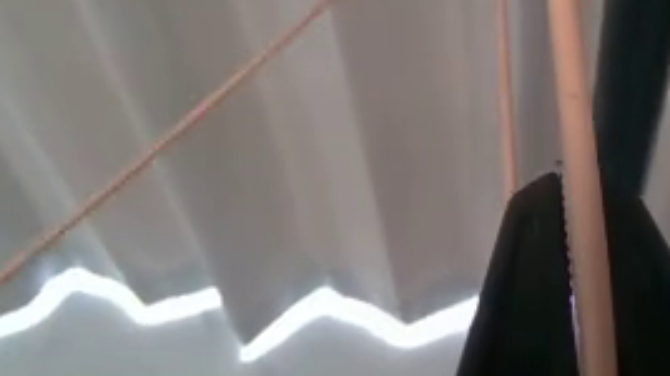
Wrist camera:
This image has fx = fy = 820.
The spot at pixel x=41, y=279 sits 139 centimetres from the camera.
By my estimate, the spot at pixel x=445, y=319 is 124 centimetres from the camera.
The z-distance from the camera to the spot at pixel x=329, y=294 is 129 centimetres.
Of the two, the spot at pixel x=229, y=367 and the spot at pixel x=149, y=43, the farther is the spot at pixel x=229, y=367.
The distance between the lens and the spot at pixel x=294, y=131 is 102 centimetres.
The distance from the camera to the spot at pixel x=119, y=96 is 103 centimetres.
A string stretched from the spot at pixel x=229, y=367 to the spot at pixel x=41, y=279 would measure 34 centimetres.
